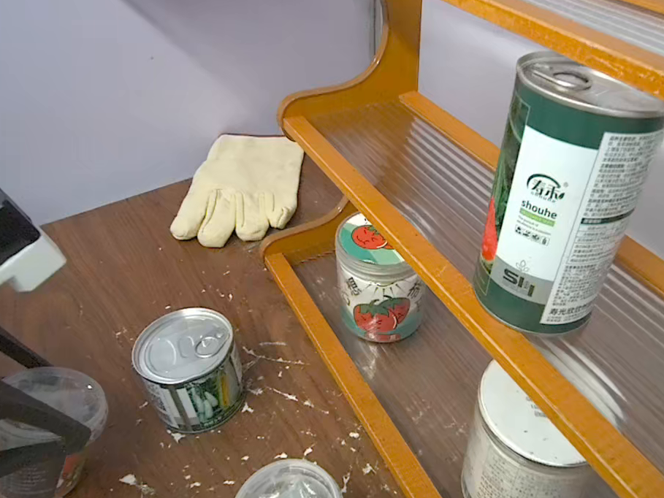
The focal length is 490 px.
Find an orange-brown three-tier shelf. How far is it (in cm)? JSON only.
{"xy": [401, 17], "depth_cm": 45.1}
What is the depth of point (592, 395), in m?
0.260
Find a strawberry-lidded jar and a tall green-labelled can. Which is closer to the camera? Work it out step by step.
Strawberry-lidded jar: pixel (376, 289), depth ≈ 42.0 cm
Tall green-labelled can: pixel (570, 198), depth ≈ 22.4 cm
Comparison: 22.4 < 42.0
Closer to the camera: tall green-labelled can
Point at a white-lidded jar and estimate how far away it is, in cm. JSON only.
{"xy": [524, 479], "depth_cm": 28.8}
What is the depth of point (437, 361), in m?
0.464
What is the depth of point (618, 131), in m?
0.203
